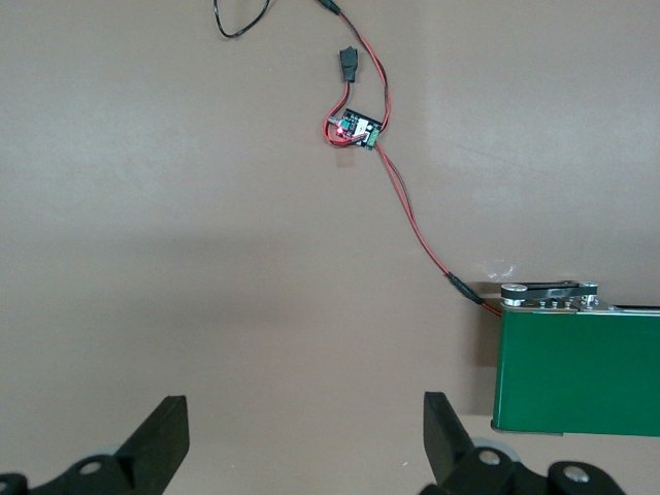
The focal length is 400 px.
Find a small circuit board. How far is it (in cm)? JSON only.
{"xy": [356, 124], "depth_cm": 48.6}
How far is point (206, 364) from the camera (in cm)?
55.9
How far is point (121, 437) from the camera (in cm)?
58.4
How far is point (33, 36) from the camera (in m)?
0.498
